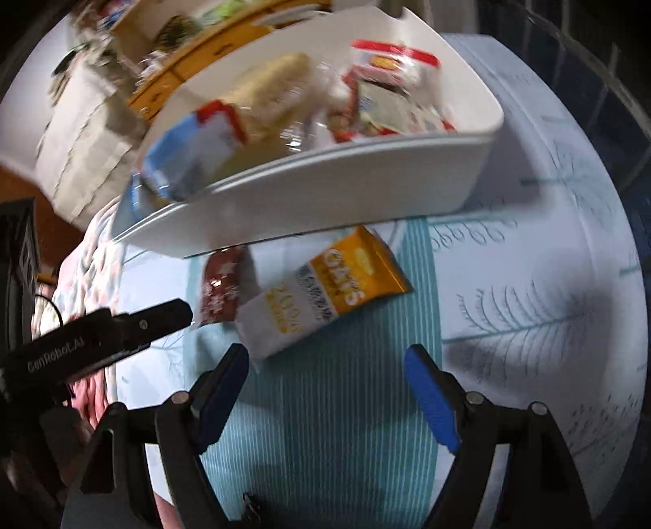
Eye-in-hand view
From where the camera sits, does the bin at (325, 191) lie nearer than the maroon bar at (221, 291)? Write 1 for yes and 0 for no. 1
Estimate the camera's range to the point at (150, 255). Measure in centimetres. around 27.8 cm
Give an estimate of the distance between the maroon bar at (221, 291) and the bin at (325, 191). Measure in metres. around 0.116 m
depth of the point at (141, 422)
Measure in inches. around 2.3 in
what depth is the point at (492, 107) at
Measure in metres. around 0.078 m
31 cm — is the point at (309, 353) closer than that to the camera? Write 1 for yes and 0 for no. 1
